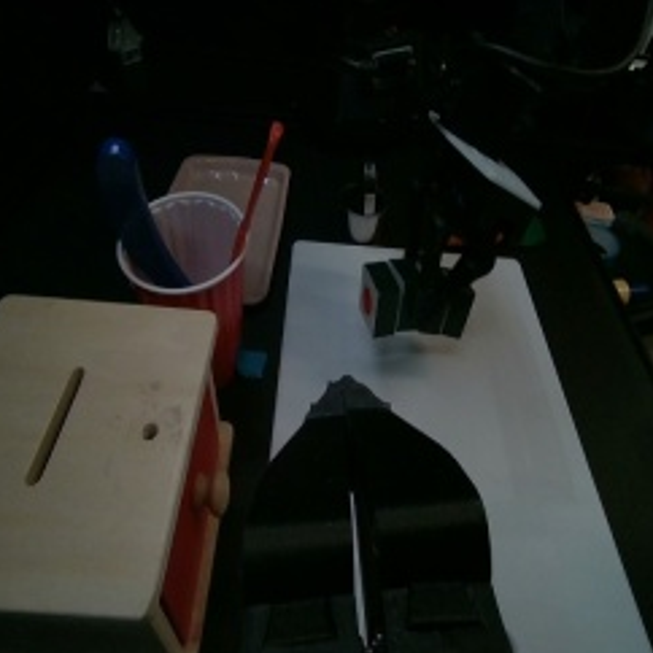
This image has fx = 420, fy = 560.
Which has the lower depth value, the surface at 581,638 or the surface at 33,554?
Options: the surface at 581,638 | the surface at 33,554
the surface at 33,554
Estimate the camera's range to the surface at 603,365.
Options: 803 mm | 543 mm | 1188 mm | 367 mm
367 mm
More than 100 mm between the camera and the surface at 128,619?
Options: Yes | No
Yes
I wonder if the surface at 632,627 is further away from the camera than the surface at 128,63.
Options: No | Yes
No
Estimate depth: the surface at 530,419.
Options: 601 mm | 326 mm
326 mm
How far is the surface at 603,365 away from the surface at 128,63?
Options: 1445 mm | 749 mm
749 mm
